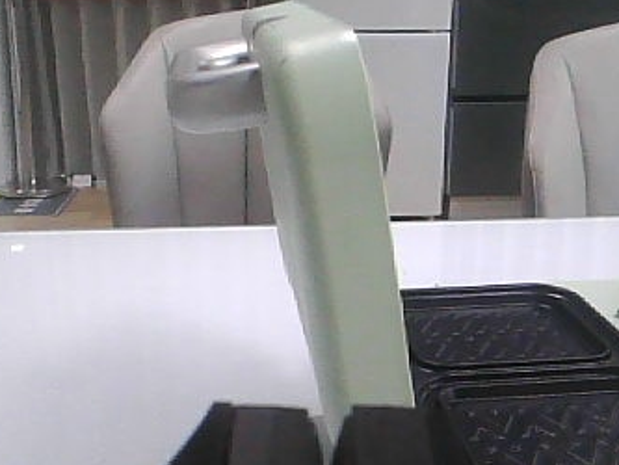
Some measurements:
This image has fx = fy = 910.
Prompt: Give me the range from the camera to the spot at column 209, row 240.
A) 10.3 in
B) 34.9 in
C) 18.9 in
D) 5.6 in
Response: B

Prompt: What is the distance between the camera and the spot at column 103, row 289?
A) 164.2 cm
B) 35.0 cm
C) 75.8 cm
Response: C

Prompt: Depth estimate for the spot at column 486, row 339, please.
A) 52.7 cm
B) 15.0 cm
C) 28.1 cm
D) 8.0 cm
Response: A

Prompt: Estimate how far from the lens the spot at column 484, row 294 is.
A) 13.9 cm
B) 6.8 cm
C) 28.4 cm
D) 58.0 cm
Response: D

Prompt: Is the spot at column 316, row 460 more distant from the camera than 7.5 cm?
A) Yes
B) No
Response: A

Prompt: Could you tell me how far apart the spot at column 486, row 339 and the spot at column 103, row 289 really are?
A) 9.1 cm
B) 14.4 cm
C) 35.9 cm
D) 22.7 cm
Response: C

